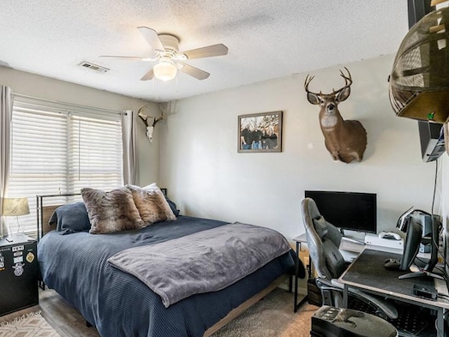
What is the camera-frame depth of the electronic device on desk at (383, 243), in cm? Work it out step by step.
Edges: (364, 238), (403, 243)
Actual size across the view ≈ 34.6 cm
Size in pixels = √((403 - 364)² + (243 - 238)²) = 39 px
Focal length ≈ 280 px
Depth = focal length · actual size / size in pixels = 280 · 34.6 / 39 = 248.4 cm
